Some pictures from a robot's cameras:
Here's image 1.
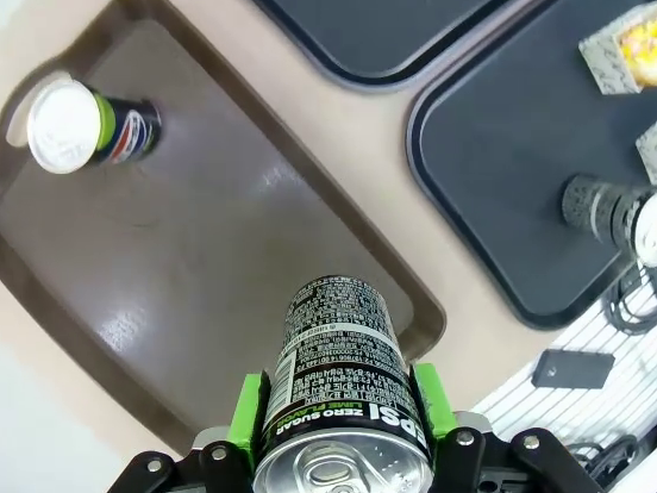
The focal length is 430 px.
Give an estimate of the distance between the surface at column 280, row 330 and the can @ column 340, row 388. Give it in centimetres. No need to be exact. 27 centimetres
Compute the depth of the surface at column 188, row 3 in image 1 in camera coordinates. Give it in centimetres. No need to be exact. 30 centimetres
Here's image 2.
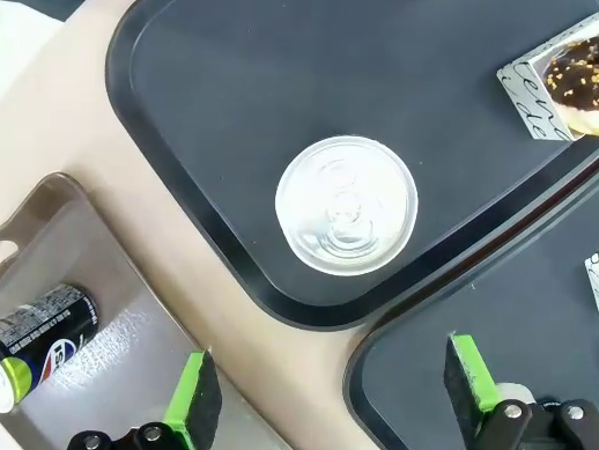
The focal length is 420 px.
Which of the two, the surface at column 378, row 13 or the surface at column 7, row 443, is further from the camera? the surface at column 7, row 443
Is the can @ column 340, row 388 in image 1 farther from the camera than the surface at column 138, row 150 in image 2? no
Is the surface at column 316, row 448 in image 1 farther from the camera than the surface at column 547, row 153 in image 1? no
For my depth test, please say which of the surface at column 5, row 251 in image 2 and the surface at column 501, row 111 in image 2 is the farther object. the surface at column 5, row 251 in image 2
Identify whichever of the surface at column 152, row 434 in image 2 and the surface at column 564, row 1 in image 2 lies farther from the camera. the surface at column 564, row 1 in image 2
